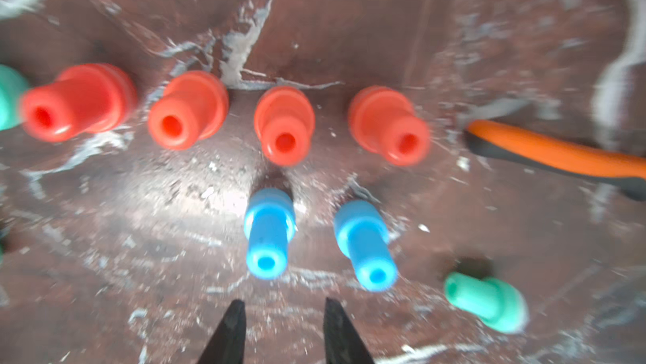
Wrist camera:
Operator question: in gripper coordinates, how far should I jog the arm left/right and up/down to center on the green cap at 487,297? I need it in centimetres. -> 11.7 to the right, then 4.7 down
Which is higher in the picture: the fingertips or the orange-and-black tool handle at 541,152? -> the orange-and-black tool handle at 541,152
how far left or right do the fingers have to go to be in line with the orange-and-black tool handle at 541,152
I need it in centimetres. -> 11.1 to the right
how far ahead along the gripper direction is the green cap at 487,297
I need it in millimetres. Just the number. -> 43
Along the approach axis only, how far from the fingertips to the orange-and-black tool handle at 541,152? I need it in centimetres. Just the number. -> 4.4
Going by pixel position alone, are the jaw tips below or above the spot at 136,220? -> below
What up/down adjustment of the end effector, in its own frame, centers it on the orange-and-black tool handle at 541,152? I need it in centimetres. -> 3.8 up
